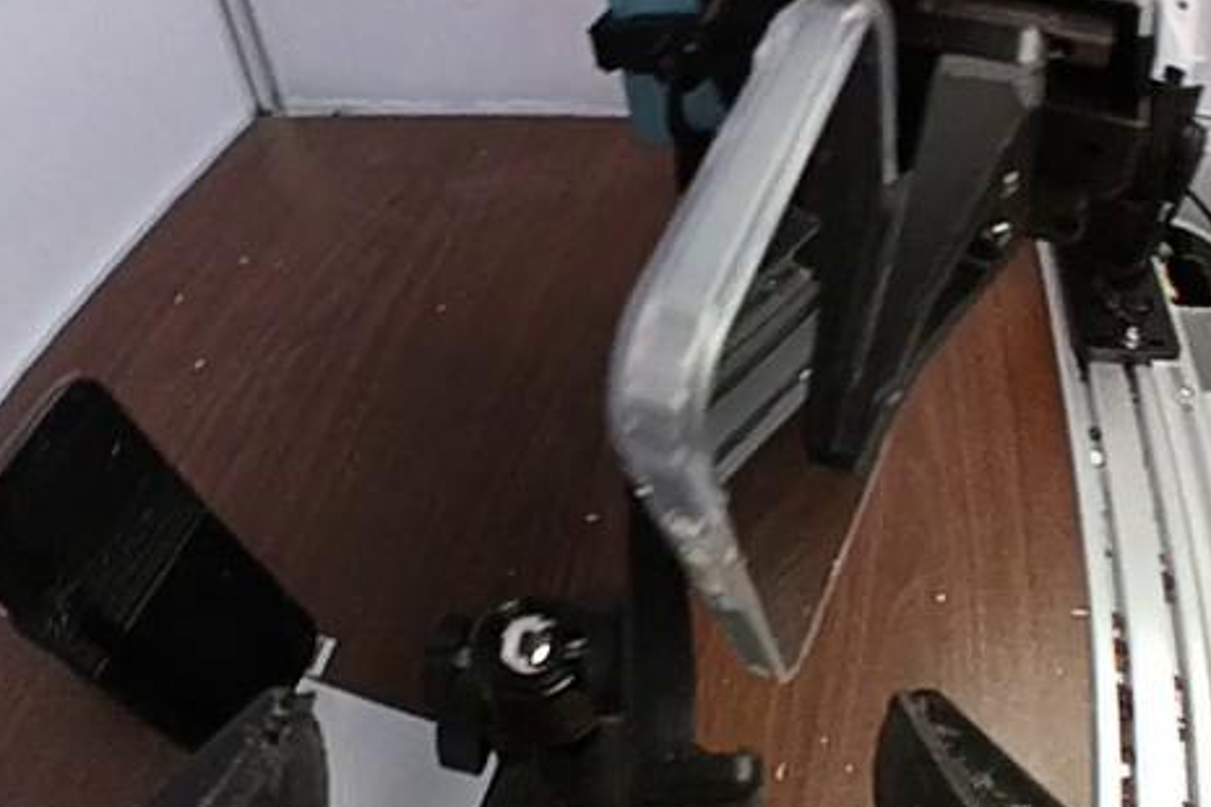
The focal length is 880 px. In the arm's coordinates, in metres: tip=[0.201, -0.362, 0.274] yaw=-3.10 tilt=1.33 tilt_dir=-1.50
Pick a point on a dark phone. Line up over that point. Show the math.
Dark phone: at (87, 534)
Where the gripper would land: below the image
Error right in the image ~ -0.163 m
Error up in the image ~ 0.088 m
Image right, in the arm's axes = (cos(yaw), sin(yaw)) = (cos(-3.10), sin(-3.10)) = (-0.999, -0.042)
Image up, in the arm's axes = (-sin(yaw), cos(yaw)) = (0.042, -0.999)
Move = error right * image right + error up * image up = -0.163 * (-0.999, -0.042) + 0.088 * (0.042, -0.999) = (0.167, -0.081) m
Goal = tip + move = (0.201, -0.362) + (0.167, -0.081) = (0.368, -0.443) m
Length of the move = sqrt(0.167**2 + (-0.081)**2) = 0.186 m
Lined up already (within 0.02 m)? 0.186 >= 0.02, so no
